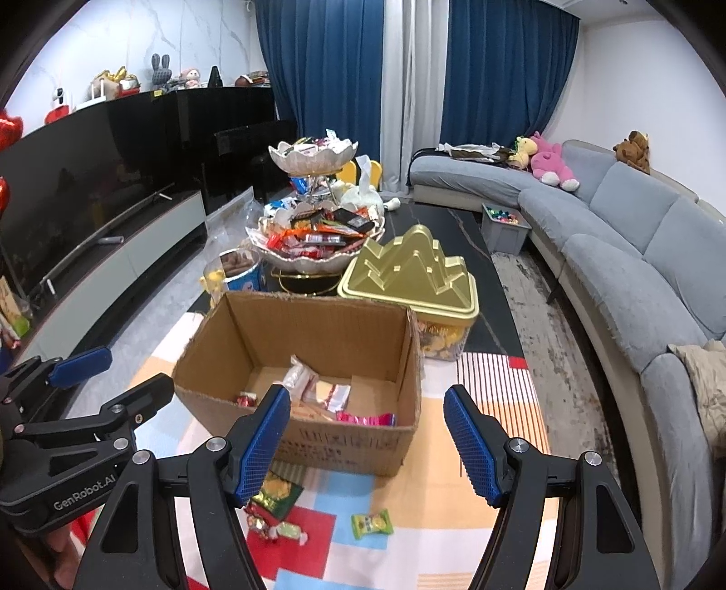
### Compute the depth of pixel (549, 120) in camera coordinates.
Depth: 171.8 cm.

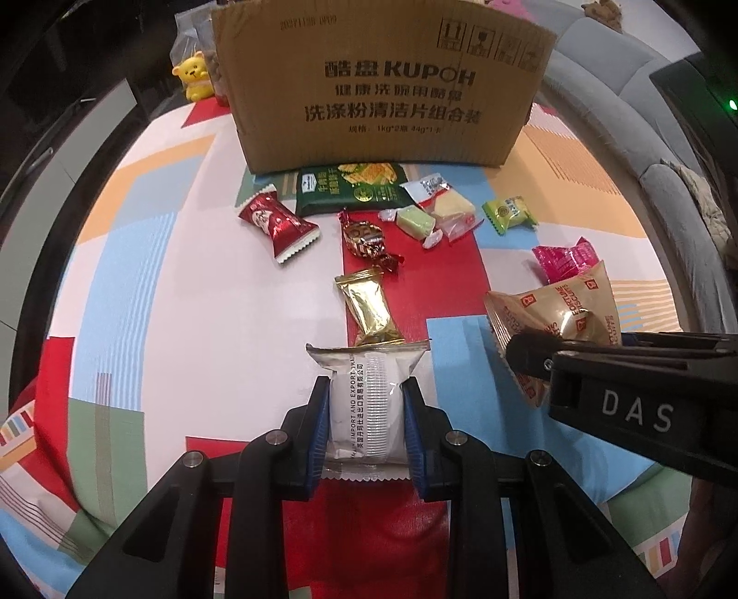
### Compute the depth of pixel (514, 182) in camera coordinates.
Depth: 22.1 cm.

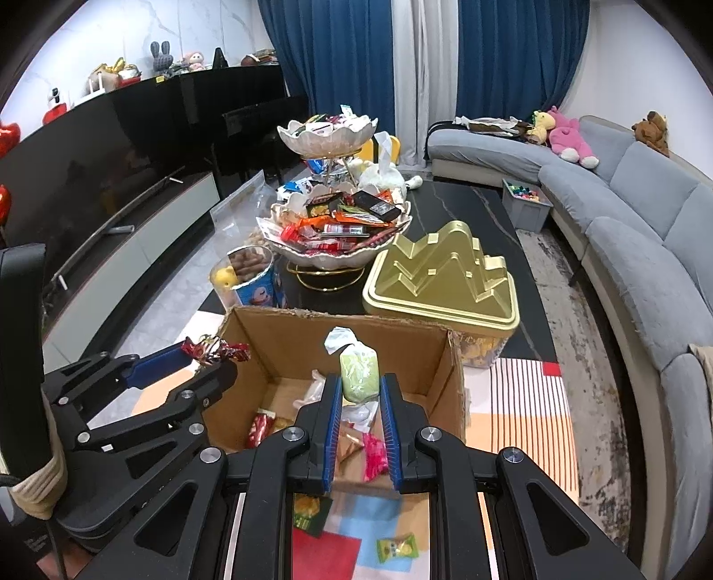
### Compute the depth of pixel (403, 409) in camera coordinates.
Depth: 9.3 cm.

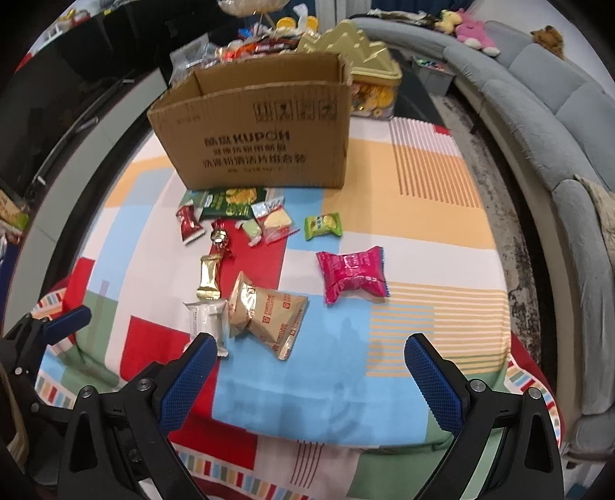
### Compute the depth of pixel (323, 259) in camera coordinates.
Depth: 25.0 cm.

